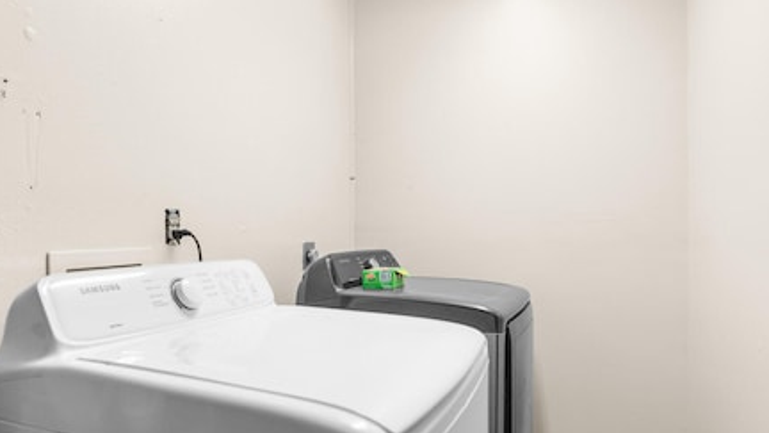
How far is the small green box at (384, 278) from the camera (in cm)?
162.5
